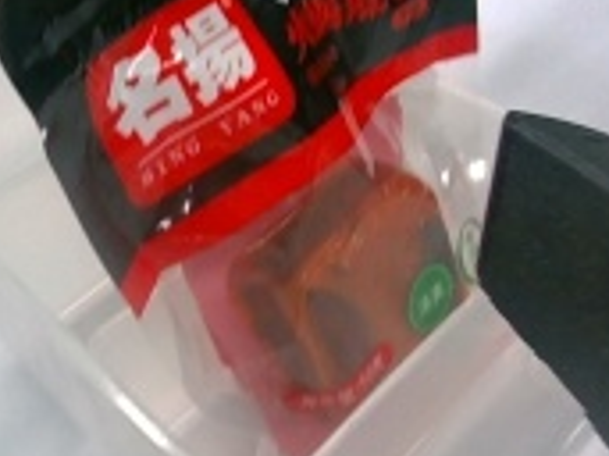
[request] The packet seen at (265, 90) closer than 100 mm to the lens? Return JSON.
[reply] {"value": false}
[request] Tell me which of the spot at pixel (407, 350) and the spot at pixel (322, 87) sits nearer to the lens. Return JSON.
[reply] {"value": "spot at pixel (322, 87)"}
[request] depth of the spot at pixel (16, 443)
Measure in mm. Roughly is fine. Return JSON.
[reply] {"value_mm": 210}
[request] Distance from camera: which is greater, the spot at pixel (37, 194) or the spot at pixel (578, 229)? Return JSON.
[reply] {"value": "spot at pixel (37, 194)"}
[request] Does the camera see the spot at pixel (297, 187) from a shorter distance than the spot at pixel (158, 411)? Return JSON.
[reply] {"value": true}
